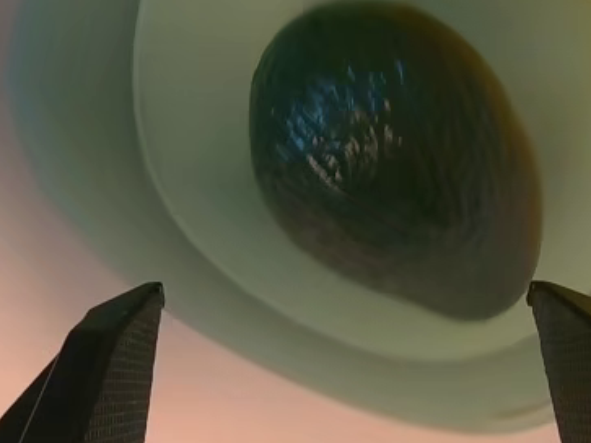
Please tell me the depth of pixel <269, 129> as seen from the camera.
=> 169 mm
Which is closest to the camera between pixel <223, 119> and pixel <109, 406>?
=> Pixel <109, 406>
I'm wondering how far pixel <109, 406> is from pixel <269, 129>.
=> 94 mm
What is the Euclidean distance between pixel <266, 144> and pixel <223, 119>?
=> 14 mm
